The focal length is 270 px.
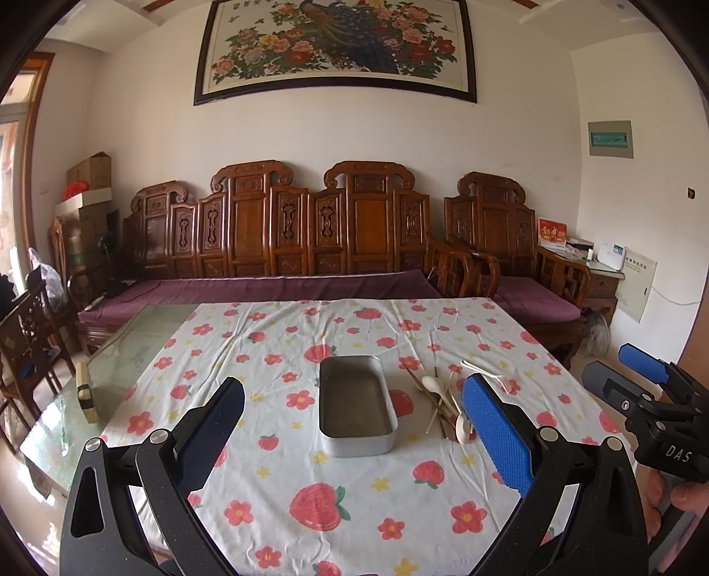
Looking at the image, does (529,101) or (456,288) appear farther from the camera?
(529,101)

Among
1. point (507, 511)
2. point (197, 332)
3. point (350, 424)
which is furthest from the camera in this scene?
point (197, 332)

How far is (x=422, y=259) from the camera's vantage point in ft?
5.063

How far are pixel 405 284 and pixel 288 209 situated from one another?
77.3cm

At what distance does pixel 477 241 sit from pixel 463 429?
1.394m

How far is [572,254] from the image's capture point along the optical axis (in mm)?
1387

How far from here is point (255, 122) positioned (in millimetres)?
1294

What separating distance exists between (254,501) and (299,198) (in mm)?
1456

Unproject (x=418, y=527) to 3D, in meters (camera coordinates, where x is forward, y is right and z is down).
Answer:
(0.263, 0.086, 0.301)

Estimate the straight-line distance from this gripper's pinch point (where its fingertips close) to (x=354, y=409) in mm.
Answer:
387

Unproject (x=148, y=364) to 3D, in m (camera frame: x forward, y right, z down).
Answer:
(0.549, -0.538, 0.164)

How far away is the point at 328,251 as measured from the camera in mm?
1508

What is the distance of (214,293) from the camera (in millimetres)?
1249

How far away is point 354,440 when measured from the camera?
36.0 centimetres

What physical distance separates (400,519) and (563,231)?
6.747ft

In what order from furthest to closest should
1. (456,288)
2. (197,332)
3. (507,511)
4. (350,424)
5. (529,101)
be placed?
(529,101) > (456,288) > (197,332) > (350,424) > (507,511)

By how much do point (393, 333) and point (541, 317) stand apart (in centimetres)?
82.1

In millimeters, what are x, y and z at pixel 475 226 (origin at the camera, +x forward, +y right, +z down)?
(1513, 743, -463)

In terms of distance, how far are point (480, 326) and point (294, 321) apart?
561 millimetres

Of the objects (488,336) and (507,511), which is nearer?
(507,511)

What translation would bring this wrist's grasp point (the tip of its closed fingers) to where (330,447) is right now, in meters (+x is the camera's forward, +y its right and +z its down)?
(0.238, -0.036, 0.185)

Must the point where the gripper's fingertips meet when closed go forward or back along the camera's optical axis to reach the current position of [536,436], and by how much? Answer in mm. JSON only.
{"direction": "back", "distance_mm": 66}

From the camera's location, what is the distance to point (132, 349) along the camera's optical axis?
0.598 metres

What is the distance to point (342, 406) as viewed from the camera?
0.485m

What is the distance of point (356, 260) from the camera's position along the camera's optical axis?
1.525 metres

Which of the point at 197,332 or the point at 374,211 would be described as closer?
the point at 197,332

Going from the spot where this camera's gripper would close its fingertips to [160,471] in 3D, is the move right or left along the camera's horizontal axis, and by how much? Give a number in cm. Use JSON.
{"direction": "left", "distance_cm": 5.2}
